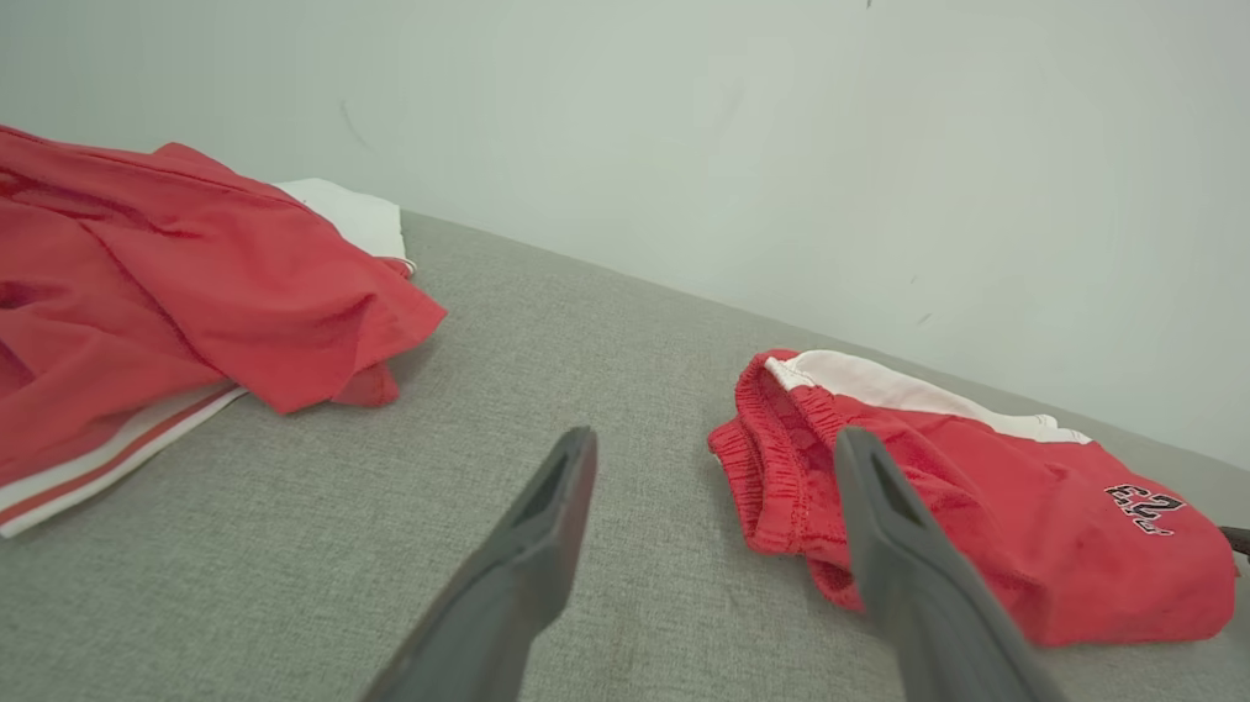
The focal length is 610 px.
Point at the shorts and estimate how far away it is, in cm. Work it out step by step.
Pixel: (713, 441)
Edges: (709, 438), (1234, 602)
Span in pixels = sqrt((1234 - 709)**2 + (602 - 438)**2) = 550 px
Physical span ~ 25.5 cm
Distance = focal length * physical span / span in pixels = 610 * 25.5 / 550 = 28.3 cm
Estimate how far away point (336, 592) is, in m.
0.184
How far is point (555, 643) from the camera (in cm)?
19.3
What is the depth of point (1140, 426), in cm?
72.3
